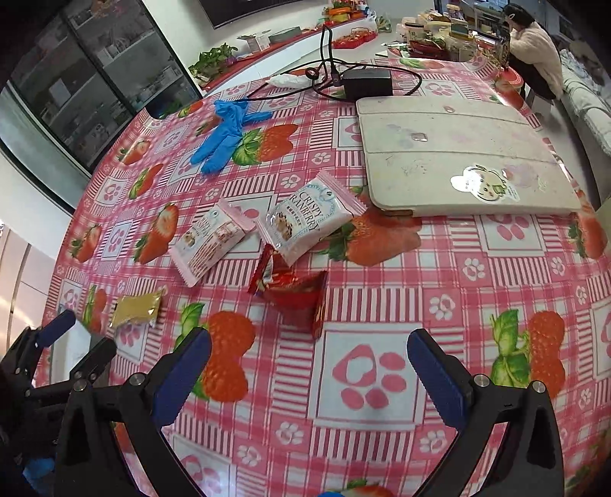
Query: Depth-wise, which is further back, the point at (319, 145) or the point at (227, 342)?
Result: the point at (319, 145)
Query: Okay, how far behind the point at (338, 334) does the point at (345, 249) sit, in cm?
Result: approx. 2.5 cm
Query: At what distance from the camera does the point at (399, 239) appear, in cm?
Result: approx. 17.0 cm
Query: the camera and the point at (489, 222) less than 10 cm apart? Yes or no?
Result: no
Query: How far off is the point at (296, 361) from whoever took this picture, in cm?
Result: approx. 15.2 cm
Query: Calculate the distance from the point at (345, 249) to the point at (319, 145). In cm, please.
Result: approx. 13.3 cm
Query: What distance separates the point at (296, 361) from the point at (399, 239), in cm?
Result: approx. 11.6 cm
